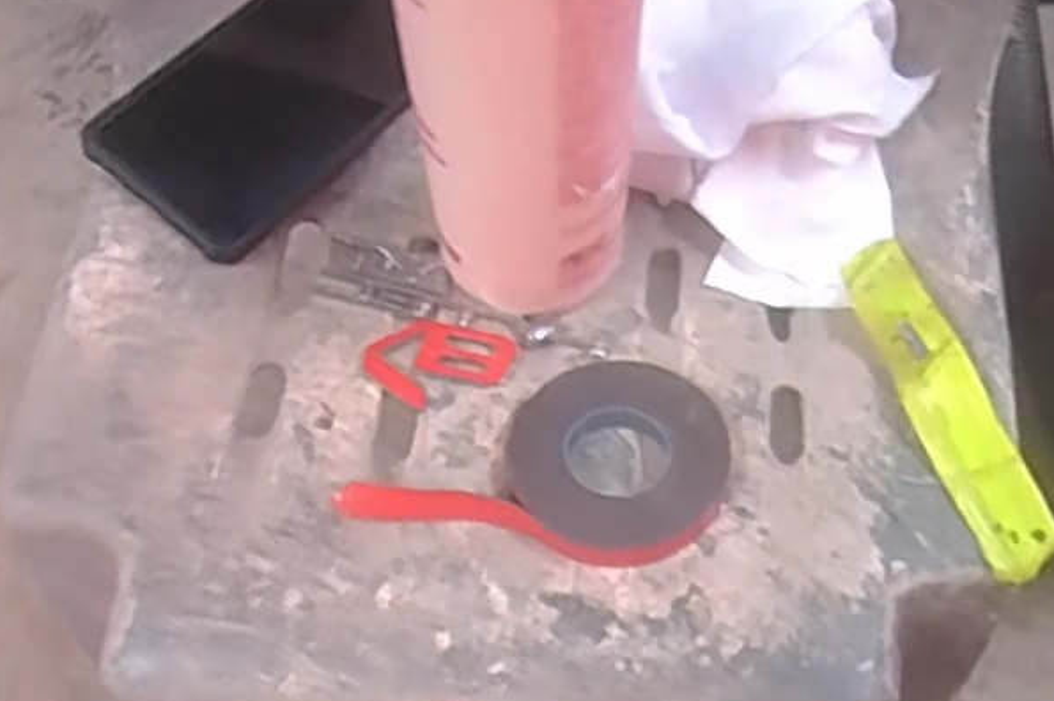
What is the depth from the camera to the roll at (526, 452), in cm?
43.9
